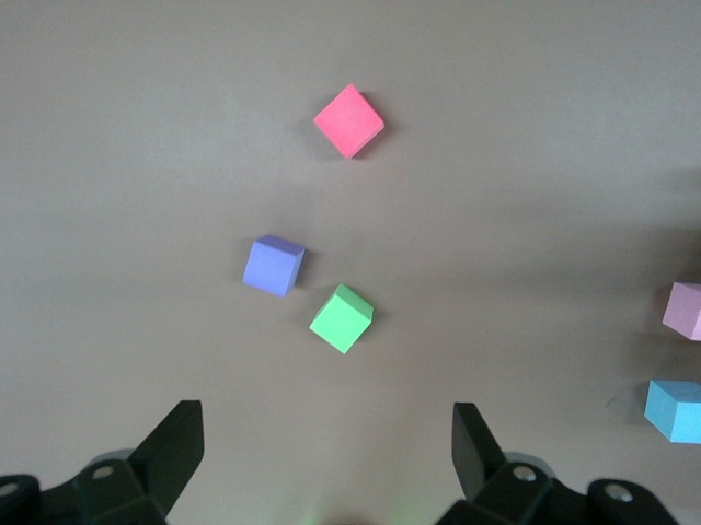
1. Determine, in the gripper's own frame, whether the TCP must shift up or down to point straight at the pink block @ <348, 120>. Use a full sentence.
In the gripper's frame, pointing straight at the pink block @ <348, 120> requires the gripper to move up.
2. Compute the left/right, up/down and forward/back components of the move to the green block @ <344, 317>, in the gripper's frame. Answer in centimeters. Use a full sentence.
In the end effector's own frame, reaching the green block @ <344, 317> takes a move of 0.3 centimeters to the left, 3.9 centimeters down and 39.4 centimeters forward.
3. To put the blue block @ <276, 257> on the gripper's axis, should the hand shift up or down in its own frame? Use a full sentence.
In gripper coordinates, the vertical direction toward the blue block @ <276, 257> is up.
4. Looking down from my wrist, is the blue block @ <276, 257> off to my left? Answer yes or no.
yes
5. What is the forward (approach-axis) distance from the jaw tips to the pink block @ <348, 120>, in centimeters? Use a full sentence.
The forward offset of the pink block @ <348, 120> from the gripper's fingertips along the tool axis is 36.0 centimeters.
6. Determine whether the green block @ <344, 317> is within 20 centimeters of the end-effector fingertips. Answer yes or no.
no
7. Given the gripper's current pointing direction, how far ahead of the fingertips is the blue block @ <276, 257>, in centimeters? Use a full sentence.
For the fingertips to be even with the blue block @ <276, 257>, the arm must advance 39.2 centimeters.
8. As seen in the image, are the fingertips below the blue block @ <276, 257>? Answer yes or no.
Yes.
